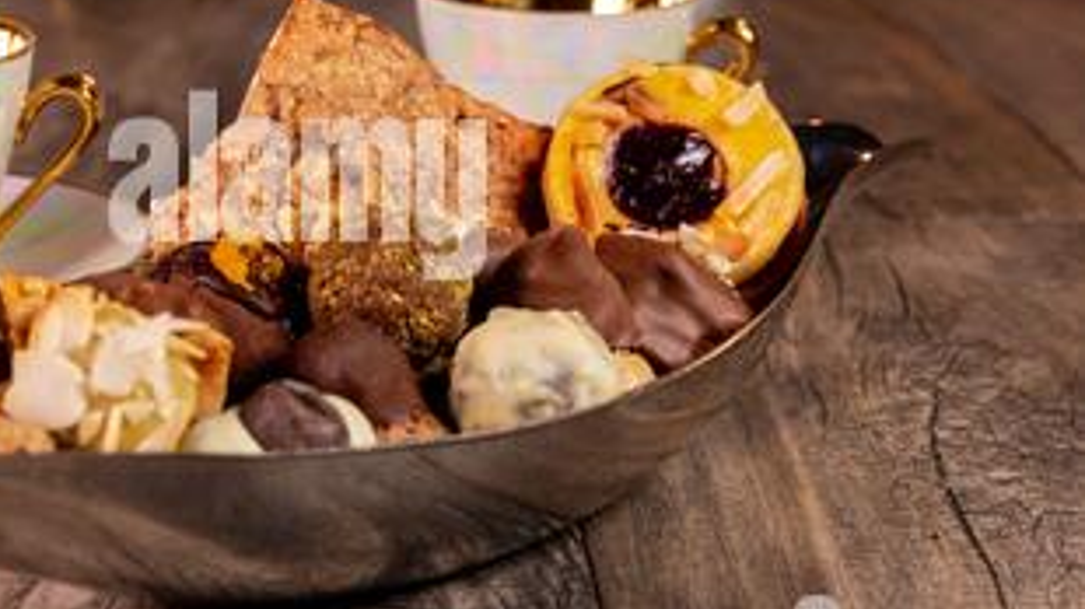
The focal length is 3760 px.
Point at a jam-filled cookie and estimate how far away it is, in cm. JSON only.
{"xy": [680, 166], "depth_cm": 77.3}
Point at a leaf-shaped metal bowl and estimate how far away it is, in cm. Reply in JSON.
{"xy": [236, 491], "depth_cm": 63.9}
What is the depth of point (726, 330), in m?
0.712
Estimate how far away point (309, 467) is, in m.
0.639
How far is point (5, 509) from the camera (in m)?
0.637
